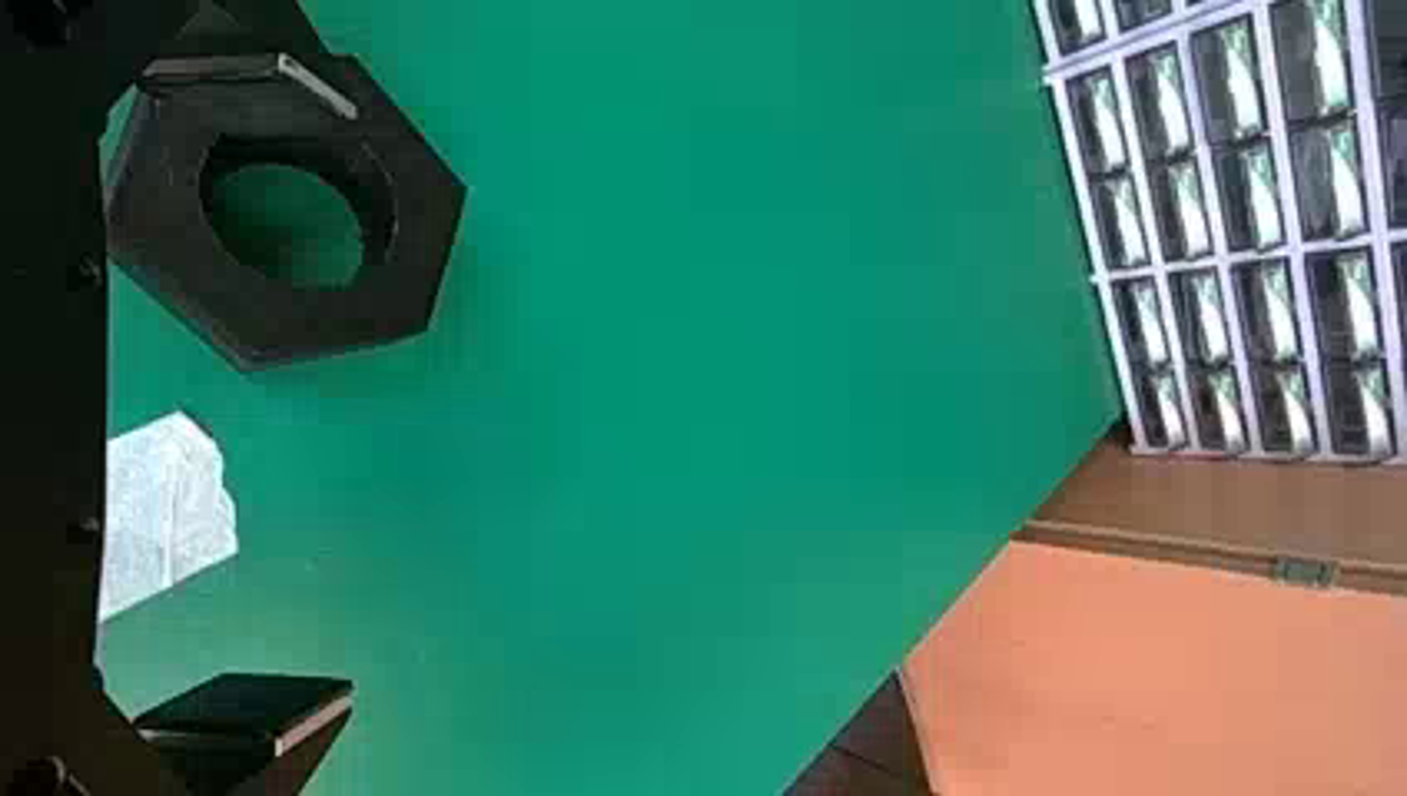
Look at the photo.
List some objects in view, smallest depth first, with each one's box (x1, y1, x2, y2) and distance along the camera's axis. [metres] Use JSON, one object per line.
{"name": "white paper piece", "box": [100, 415, 239, 620], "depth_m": 0.225}
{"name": "black hexagonal nut", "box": [106, 56, 465, 371], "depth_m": 0.228}
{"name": "white paper piece", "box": [1327, 126, 1367, 239], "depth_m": 0.434}
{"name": "white paper piece", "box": [1218, 23, 1264, 139], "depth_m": 0.456}
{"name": "white paper piece", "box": [1337, 252, 1380, 358], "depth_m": 0.457}
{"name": "white grid organizer rack", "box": [1032, 0, 1407, 464], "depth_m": 0.476}
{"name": "white paper piece", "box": [1195, 275, 1231, 365], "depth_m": 0.527}
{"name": "white paper piece", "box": [1135, 282, 1168, 365], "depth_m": 0.569}

